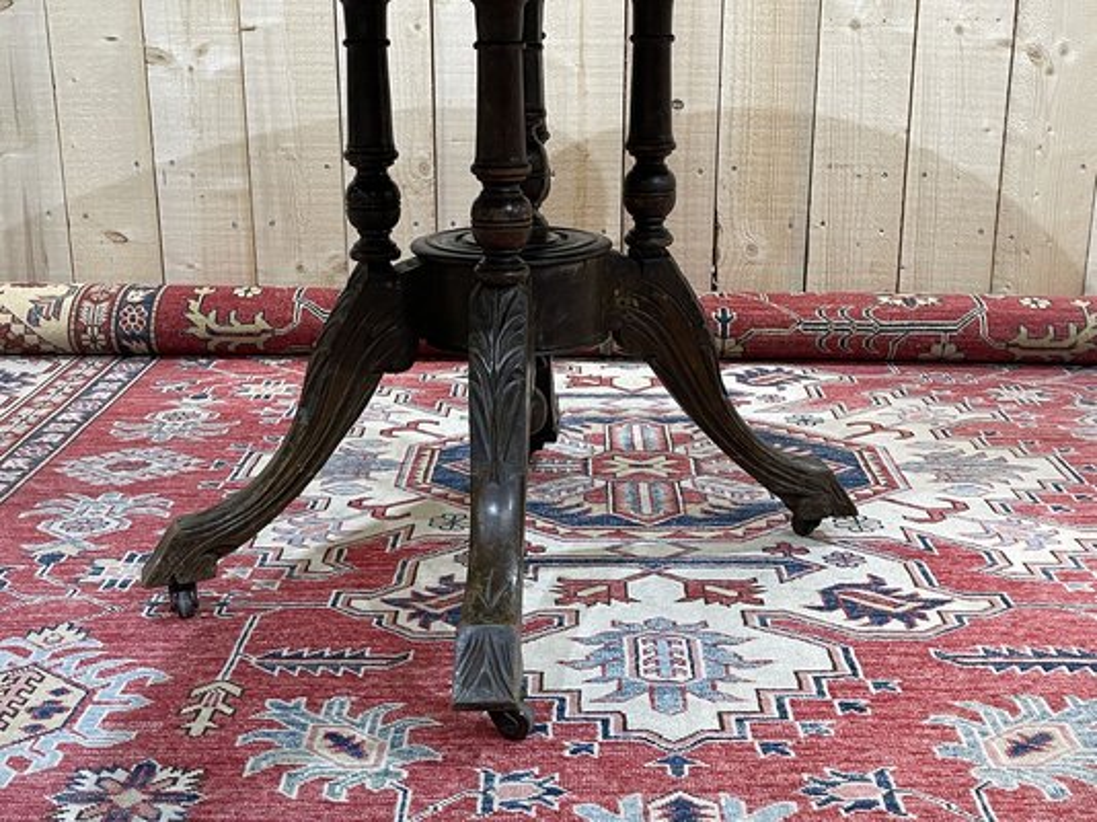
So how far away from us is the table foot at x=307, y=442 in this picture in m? The table foot at x=307, y=442 sits 1.96m from the camera.
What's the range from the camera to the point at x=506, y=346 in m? In camera coordinates, the point at x=506, y=346 has a depth of 1.84m.
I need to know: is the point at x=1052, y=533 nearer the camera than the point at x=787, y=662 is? no
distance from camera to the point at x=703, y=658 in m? Seen from the camera, the point at x=703, y=658 lies at a depth of 1.83m.
